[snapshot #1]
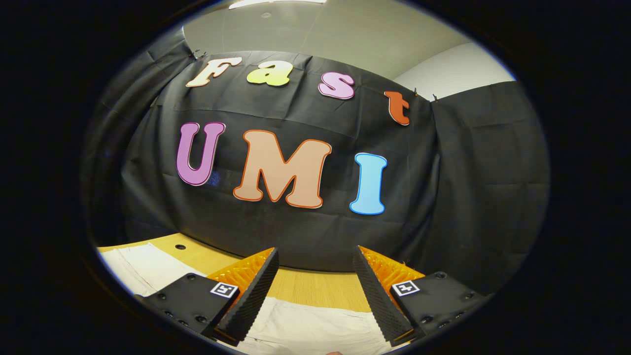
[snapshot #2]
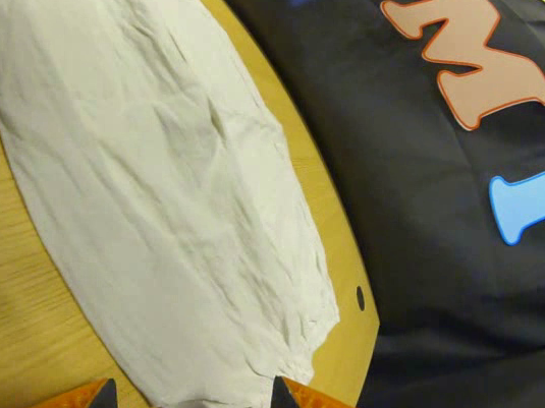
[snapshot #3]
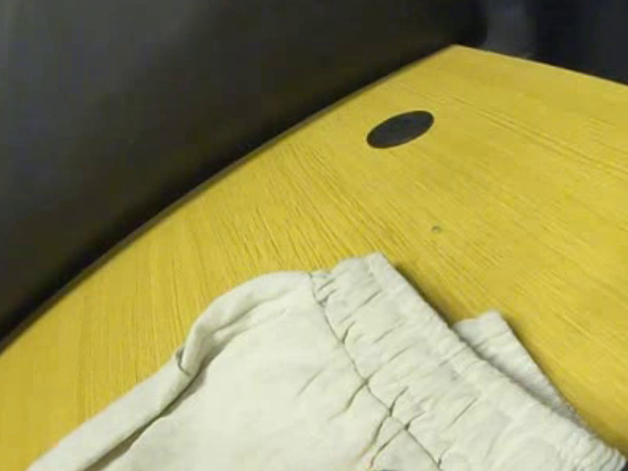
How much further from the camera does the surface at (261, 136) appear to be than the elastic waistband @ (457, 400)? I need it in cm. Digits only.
36.7
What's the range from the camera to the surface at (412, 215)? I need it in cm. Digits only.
31.4
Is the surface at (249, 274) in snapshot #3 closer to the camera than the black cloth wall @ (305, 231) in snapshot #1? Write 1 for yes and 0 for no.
1
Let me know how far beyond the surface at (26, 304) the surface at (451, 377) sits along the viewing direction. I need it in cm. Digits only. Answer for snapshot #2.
64.5
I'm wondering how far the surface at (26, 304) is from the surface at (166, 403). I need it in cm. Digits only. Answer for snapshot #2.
10.0
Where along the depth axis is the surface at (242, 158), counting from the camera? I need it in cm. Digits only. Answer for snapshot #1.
56.2
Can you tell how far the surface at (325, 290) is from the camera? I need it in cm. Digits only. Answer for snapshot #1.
45.1
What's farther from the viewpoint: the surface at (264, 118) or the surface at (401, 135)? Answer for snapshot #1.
surface at (401, 135)
